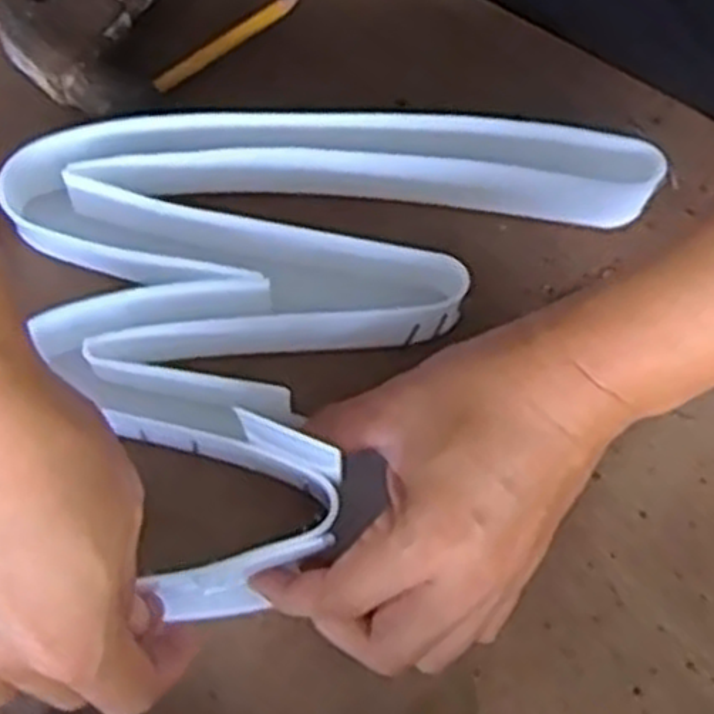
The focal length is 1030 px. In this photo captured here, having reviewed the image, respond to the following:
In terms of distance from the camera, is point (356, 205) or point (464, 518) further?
point (356, 205)

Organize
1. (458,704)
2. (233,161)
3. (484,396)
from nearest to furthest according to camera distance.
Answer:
1. (484,396)
2. (458,704)
3. (233,161)

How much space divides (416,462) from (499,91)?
0.734 feet

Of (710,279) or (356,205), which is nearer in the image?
(710,279)

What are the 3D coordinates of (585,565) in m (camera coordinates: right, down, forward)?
(0.092, 0.085, 0.435)

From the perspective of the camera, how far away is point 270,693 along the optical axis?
412mm

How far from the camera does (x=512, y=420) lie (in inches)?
14.61

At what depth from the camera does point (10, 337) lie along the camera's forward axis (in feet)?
0.92

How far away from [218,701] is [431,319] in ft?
0.57

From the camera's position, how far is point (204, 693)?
405 millimetres

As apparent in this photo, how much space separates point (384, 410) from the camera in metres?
0.40

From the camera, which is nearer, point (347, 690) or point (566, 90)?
point (347, 690)

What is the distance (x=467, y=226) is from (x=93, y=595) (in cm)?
25.2

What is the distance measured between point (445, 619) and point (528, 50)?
0.935 ft

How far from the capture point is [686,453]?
0.45 meters

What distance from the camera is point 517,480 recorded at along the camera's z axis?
0.37 m

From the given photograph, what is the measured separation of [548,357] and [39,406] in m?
0.18

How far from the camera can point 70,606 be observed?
11.74 inches

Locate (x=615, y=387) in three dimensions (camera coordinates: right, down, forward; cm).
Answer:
(8.9, 1.0, 37.0)

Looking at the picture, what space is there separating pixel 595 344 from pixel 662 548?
11.6 cm

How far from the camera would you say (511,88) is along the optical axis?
1.687 ft

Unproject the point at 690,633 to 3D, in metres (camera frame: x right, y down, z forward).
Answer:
(0.131, 0.109, 0.426)

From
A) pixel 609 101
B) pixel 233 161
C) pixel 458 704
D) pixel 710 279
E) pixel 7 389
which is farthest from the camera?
pixel 609 101
